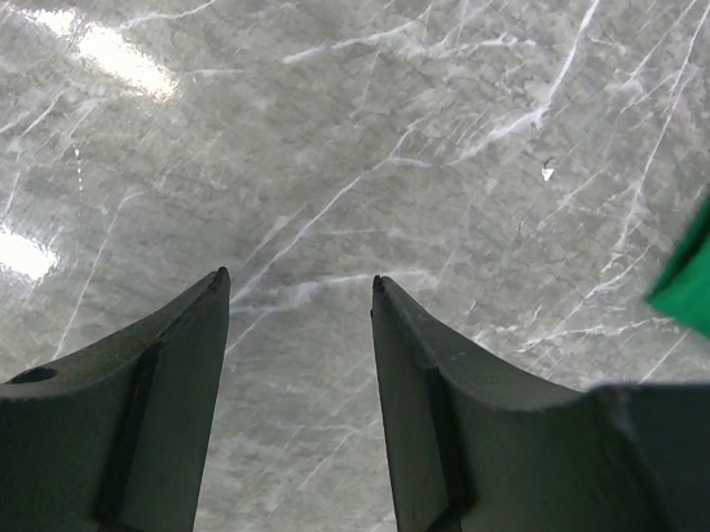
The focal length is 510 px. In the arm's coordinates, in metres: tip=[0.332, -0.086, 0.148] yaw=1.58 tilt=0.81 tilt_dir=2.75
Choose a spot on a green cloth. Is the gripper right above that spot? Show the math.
Green cloth: pixel (693, 291)
Spot straight below the gripper: (215, 222)
Offset right in the picture ≈ 0.386 m
Offset up in the picture ≈ -0.074 m
Picture right, in the arm's axes = (cos(yaw), sin(yaw)) = (cos(1.58), sin(1.58)) = (-0.009, 1.000)
Picture up, in the arm's axes = (-sin(yaw), cos(yaw)) = (-1.000, -0.009)
Move = offset right × picture right + offset up × picture up = 0.386 × (-0.009, 1.000) + (-0.074) × (-1.000, -0.009) = (0.071, 0.387) m
Goal = tip + move = (0.332, -0.086) + (0.071, 0.387) = (0.403, 0.301) m
Length of the move = √(0.071² + 0.387²) = 0.393 m
Lined up (within 0.02 m)? 0.393 ≥ 0.02, so no
